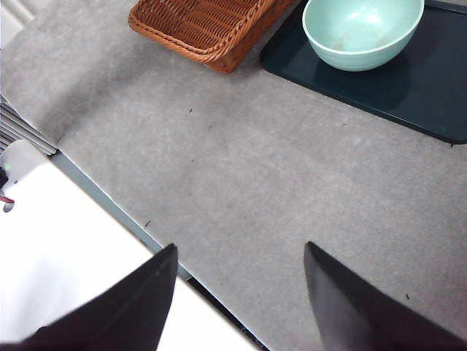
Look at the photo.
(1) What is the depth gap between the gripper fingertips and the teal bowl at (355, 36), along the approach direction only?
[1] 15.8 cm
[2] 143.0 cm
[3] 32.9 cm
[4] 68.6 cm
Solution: [3]
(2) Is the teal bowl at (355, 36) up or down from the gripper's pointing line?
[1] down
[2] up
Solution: [2]
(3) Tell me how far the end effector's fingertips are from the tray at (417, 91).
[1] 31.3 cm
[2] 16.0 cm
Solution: [1]
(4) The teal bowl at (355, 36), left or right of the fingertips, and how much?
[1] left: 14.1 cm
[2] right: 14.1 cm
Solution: [2]
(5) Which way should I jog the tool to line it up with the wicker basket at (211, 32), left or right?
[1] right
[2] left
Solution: [2]
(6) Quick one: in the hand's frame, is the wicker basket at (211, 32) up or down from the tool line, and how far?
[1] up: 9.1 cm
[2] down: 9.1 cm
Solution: [1]
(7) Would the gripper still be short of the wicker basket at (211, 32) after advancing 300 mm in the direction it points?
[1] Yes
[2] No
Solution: [1]
